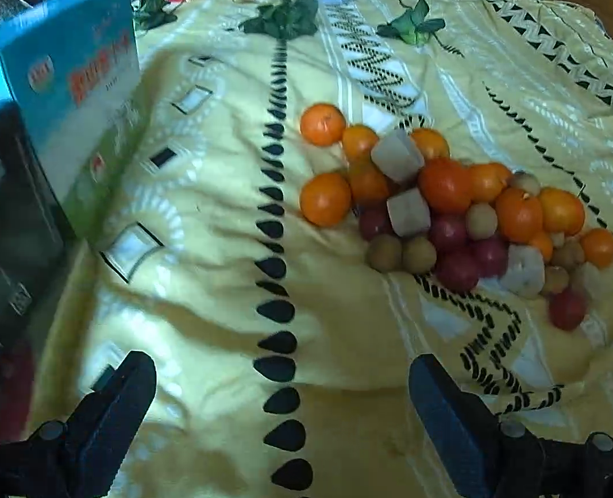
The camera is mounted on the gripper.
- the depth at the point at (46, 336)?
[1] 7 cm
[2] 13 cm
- 2
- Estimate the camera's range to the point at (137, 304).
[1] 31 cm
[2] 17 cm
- 2
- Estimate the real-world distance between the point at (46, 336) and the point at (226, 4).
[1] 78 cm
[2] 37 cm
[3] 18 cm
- 1
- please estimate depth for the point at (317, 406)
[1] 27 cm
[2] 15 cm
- 2
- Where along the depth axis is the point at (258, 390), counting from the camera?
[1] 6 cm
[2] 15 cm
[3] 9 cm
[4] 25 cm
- 2
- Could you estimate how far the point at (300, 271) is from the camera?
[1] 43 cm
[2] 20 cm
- 2
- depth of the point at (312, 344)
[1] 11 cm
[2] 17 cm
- 2
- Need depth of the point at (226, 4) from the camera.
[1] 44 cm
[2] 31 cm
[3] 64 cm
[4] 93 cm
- 3
